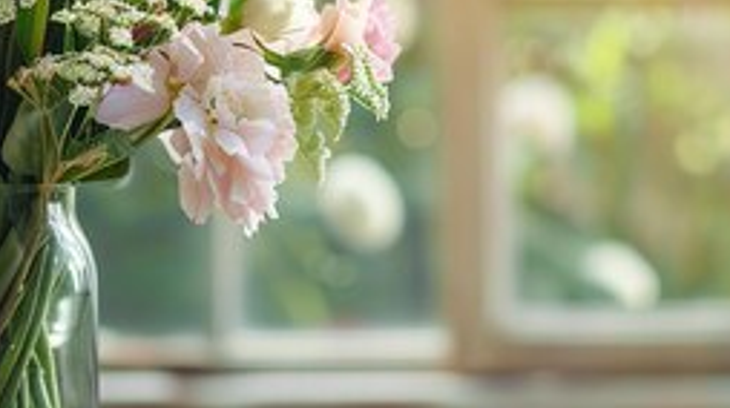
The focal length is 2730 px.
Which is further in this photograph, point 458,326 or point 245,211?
point 458,326

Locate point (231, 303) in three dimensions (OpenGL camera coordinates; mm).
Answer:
(-152, -112, -3101)

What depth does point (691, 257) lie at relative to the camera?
311 centimetres

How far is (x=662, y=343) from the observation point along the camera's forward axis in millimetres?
3025

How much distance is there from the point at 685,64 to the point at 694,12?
6 centimetres

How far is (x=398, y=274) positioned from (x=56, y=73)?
227 centimetres

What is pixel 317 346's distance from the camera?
3132 millimetres

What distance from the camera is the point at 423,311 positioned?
4.01 meters

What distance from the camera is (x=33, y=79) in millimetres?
1694

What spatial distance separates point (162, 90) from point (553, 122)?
1538mm

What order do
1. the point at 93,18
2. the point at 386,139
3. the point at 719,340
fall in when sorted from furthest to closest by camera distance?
the point at 386,139
the point at 719,340
the point at 93,18

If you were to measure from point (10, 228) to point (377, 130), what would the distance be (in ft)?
6.97

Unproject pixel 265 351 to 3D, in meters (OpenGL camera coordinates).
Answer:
(-0.11, -0.17, -3.10)

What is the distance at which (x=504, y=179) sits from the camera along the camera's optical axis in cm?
304

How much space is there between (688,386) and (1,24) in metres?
1.43

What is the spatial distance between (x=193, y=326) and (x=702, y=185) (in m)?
0.67

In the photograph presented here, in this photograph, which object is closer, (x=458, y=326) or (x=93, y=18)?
(x=93, y=18)

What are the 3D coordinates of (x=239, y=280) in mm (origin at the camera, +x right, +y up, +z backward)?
(-143, -87, -3128)

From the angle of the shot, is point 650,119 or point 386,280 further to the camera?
point 386,280

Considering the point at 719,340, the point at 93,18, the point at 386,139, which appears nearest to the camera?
the point at 93,18

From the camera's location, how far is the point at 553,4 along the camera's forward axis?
3.04 m

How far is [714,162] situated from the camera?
10.2 ft

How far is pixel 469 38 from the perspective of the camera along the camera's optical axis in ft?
9.83
